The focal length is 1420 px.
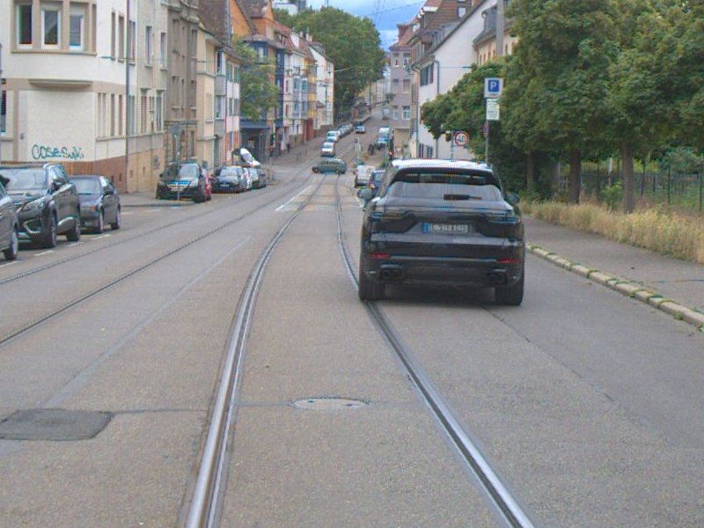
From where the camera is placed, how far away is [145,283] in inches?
734

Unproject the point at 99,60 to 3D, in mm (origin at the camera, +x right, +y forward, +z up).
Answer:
(-10192, 57470, 7837)

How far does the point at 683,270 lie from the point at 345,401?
535 inches

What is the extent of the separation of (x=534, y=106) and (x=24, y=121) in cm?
2409

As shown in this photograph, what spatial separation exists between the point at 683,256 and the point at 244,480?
19.2m

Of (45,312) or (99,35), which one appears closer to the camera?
(45,312)

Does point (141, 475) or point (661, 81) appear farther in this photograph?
point (661, 81)

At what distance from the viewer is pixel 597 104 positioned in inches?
1256

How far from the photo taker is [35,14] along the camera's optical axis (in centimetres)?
5448

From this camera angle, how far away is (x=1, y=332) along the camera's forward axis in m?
13.1

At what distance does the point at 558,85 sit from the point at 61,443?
25542 millimetres

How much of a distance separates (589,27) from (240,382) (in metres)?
22.7

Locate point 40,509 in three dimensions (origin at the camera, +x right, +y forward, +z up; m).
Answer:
(-1.43, 6.70, -1.07)

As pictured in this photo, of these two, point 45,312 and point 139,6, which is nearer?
point 45,312

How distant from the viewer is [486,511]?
21.7 ft

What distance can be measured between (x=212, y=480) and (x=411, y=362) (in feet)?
14.9

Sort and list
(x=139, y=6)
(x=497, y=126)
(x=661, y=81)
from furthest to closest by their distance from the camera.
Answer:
(x=139, y=6), (x=497, y=126), (x=661, y=81)

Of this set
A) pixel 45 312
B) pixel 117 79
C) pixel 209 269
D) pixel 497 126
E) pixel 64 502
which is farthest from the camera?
pixel 117 79

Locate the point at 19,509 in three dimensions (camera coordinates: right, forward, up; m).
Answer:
(-1.55, 6.78, -1.09)

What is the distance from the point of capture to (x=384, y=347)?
41.3 feet

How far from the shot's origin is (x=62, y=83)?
55074mm

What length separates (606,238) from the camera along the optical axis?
104 ft

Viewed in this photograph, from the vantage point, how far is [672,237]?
87.3ft
